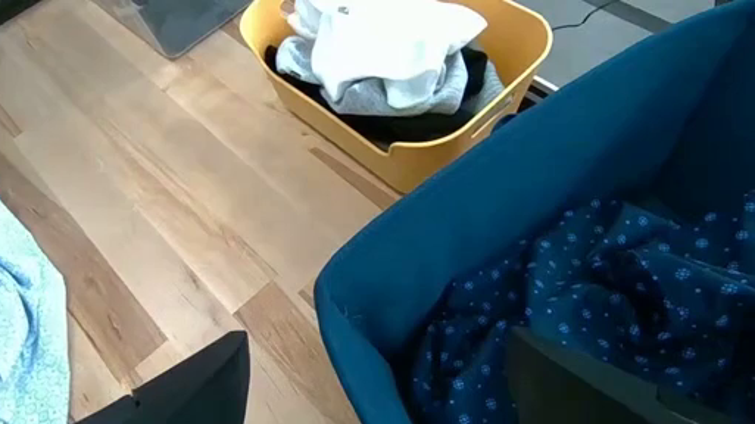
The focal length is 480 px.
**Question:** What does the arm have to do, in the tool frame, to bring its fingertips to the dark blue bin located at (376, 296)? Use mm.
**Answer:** Move 6 mm to the right, 39 mm down and 116 mm forward.

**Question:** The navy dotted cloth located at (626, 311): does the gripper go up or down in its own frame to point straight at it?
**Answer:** It's down in the gripper's frame.

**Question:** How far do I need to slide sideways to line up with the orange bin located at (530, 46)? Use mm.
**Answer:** 120 mm to the right or so.

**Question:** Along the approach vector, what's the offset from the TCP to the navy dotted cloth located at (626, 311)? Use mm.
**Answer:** 99 mm ahead.

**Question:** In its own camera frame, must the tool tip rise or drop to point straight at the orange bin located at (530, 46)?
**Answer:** Needs to go up.

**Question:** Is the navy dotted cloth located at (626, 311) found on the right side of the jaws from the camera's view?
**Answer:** yes

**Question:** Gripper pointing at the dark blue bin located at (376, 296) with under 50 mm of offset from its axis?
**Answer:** yes

